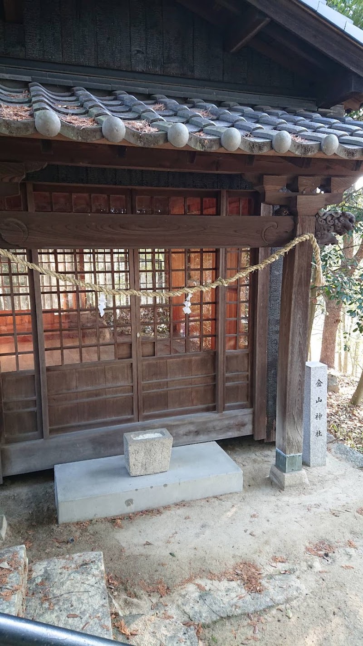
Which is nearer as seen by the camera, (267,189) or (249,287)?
(267,189)

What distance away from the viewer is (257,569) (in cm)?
361

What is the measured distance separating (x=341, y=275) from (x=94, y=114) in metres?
5.21

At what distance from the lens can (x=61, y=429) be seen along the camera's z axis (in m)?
5.21

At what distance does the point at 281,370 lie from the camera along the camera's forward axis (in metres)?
4.71

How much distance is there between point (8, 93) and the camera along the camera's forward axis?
339 cm

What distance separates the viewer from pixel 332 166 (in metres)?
3.91

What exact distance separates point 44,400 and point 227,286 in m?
2.79

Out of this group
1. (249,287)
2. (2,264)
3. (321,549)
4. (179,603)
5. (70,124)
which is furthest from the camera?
(249,287)

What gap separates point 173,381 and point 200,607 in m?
2.83

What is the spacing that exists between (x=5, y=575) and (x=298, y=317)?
11.4 ft

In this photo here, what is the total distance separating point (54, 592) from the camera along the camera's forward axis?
288 cm

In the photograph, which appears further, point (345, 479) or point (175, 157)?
point (345, 479)

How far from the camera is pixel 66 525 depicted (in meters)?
4.23

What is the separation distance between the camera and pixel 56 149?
321cm

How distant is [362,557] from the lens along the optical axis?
3.81 meters

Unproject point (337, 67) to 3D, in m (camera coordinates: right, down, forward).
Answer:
(1.68, -2.75, 4.44)

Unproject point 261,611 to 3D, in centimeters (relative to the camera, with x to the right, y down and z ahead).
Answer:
(62, 222, 319)

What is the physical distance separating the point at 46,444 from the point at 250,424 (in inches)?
110

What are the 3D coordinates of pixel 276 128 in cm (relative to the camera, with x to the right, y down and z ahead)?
(80, -163, 346)

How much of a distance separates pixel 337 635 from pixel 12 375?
13.2 ft

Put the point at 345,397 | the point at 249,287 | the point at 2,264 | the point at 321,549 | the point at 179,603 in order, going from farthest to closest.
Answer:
1. the point at 345,397
2. the point at 249,287
3. the point at 2,264
4. the point at 321,549
5. the point at 179,603
